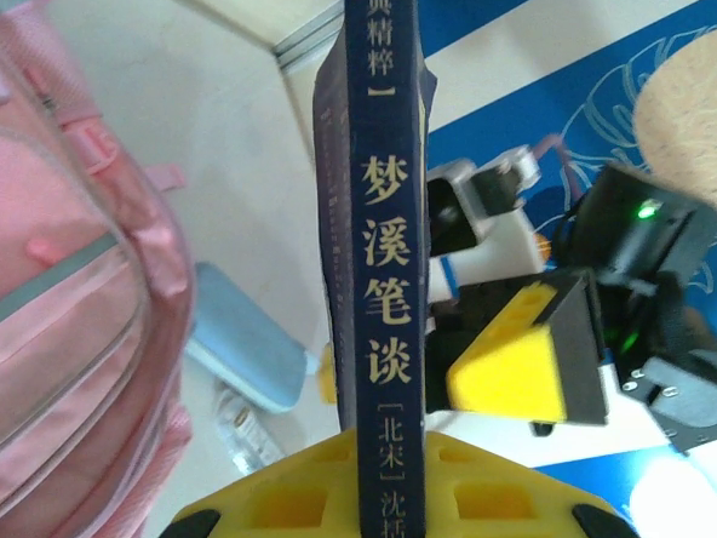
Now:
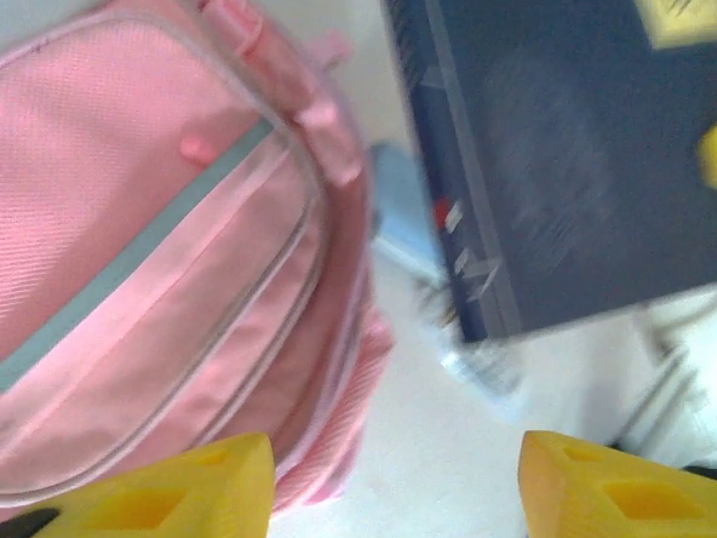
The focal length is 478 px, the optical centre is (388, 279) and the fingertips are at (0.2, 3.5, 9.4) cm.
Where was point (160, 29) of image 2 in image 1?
[27, 146]
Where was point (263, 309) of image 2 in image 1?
[80, 396]
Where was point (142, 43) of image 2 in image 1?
[8, 156]
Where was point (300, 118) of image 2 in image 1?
[138, 233]
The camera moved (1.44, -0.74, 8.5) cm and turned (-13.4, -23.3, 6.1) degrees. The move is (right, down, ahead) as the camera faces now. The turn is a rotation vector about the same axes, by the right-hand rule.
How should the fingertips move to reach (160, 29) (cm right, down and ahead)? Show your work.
Same point in image 1: (27, 146)
Lens distortion: small
With the camera's turn undone = (27, 146) rotated by (13.4, 23.3, -6.1) degrees = (240, 81)
Shift in x = 240 - 160 = 80 px
Pixels from centre = 240 - 388 = -148 px
Depth = (focal length · move right - pixels from centre · move ahead) / shift = (478 · 1.44 - (-148) · 8.5) / 80 = (688.32 - (-1258)) / 80 = 1946.32 / 80 = 24.3 cm
Right of the camera ≈ -11.8 cm
Down from the camera ≈ -12.8 cm
From the fingertips = (right, down, depth) - fingertips = (-11.8, -12.8, 24.3) - (0.2, 3.5, 9.4) = (-12.0, -16.3, 14.9) cm
Would the fingertips close on that exact spot? no
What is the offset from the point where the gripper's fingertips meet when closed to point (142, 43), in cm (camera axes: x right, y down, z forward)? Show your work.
Same point in image 1: (8, 156)
Lens distortion: small
With the camera's turn undone = (8, 156) rotated by (13.4, 23.3, -6.1) degrees = (229, 93)
Shift in x = 229 - 142 = 87 px
Pixels from centre = 229 - 388 = -159 px
Depth = (focal length · move right - pixels from centre · move ahead) / shift = (478 · 1.44 - (-159) · 8.5) / 87 = (688.32 - (-1351.5)) / 87 = 2039.82 / 87 = 23.4 cm
Right of the camera ≈ -12.2 cm
Down from the camera ≈ -11.7 cm
From the fingertips = (right, down, depth) - fingertips = (-12.2, -11.7, 23.4) - (0.2, 3.5, 9.4) = (-12.4, -15.2, 14.0) cm
Would the fingertips close on that exact spot? no
